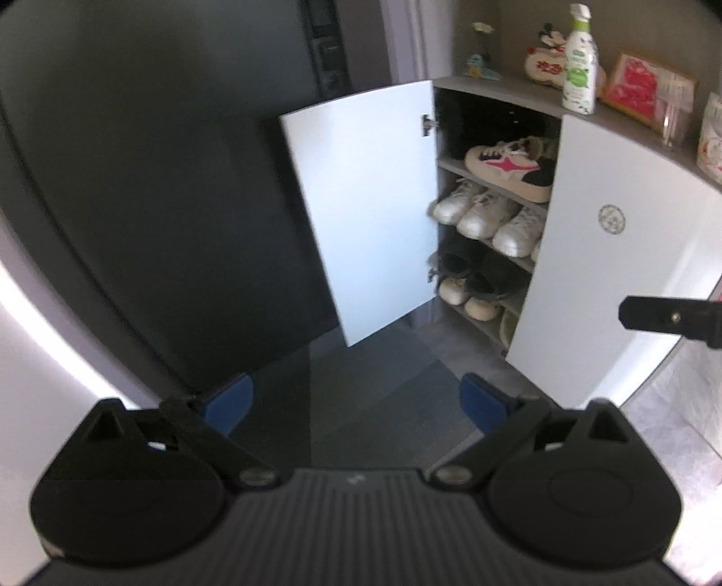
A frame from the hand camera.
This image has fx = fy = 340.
So how far is the open shoe cabinet located at (x=632, y=280) from the pink star located at (x=510, y=168), in centimeters? Digits only.
=> 37.0
Give the depth of the dark floor located at (x=374, y=374) relative to the camera. I need it in centimeters. Digits only.
=> 125.6
Does the pink star located at (x=510, y=168) or the open shoe cabinet located at (x=632, y=280) sit farther from the camera?
=> pink star
Which would the camera see as farther away: pixel (x=477, y=487) or the white spray bottle located at (x=578, y=63)?
=> white spray bottle located at (x=578, y=63)
